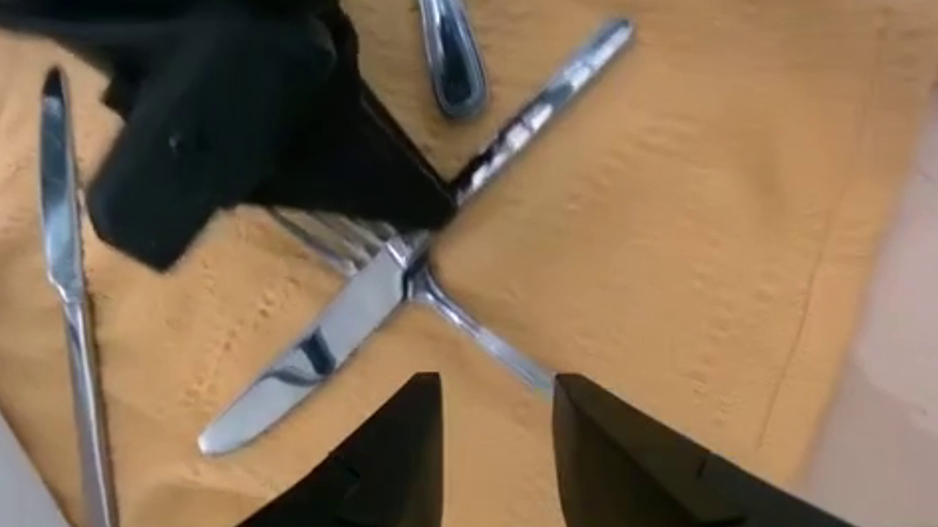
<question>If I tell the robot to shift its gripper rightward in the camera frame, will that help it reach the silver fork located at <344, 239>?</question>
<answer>no</answer>
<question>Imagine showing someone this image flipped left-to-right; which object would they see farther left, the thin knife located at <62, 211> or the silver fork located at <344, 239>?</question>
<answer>the silver fork</answer>
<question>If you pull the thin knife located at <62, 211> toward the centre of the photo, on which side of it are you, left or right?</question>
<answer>right</answer>
